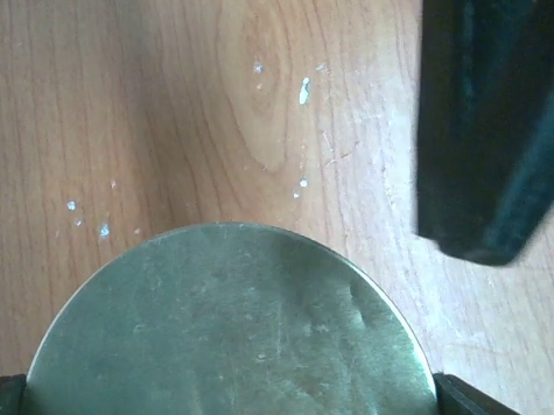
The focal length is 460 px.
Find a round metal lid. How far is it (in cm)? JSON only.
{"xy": [228, 346], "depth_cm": 8.9}
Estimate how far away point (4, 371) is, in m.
0.155
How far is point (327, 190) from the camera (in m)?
0.163
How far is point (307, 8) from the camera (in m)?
0.174
